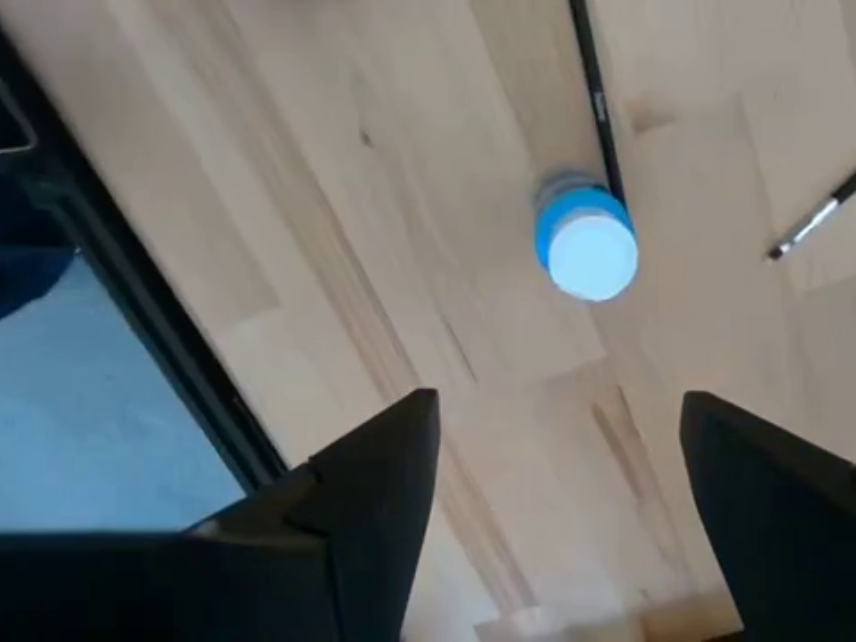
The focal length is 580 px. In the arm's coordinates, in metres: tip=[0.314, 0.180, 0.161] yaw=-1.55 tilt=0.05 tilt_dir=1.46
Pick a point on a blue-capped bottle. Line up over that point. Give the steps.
Blue-capped bottle: pixel (585, 248)
Going straight down, the gripper lands at: (558, 294)
Gap right in the picture ≈ 0.007 m
Gap up in the picture ≈ 0.015 m
Picture right, in the arm's axes = (cos(yaw), sin(yaw)) = (cos(-1.55), sin(-1.55)) = (0.021, -1.000)
Picture up, in the arm's axes = (-sin(yaw), cos(yaw)) = (1.000, 0.021)
Move = gap right × picture right + gap up × picture up = 0.007 × (0.021, -1.000) + 0.015 × (1.000, 0.021) = (0.015, -0.007) m
Target = tip + move = (0.314, 0.180) + (0.015, -0.007) = (0.329, 0.173) m
Length of the move = √(0.015² + (-0.007)²) = 0.017 m
Already lined up (within 0.02 m)? 0.017 < 0.02, so yes
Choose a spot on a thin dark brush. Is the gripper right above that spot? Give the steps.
Thin dark brush: pixel (594, 104)
Going straight down, the gripper lands at: (558, 294)
Gap right in the picture ≈ 0.016 m
Gap up in the picture ≈ 0.056 m
Picture right, in the arm's axes = (cos(yaw), sin(yaw)) = (cos(-1.55), sin(-1.55)) = (0.021, -1.000)
Picture up, in the arm's axes = (-sin(yaw), cos(yaw)) = (1.000, 0.021)
Move = gap right × picture right + gap up × picture up = 0.016 × (0.021, -1.000) + 0.056 × (1.000, 0.021) = (0.056, -0.015) m
Target = tip + move = (0.314, 0.180) + (0.056, -0.015) = (0.370, 0.165) m
Length of the move = √(0.056² + (-0.015)²) = 0.058 m
Lined up (within 0.02 m)? 0.058 ≥ 0.02, so no
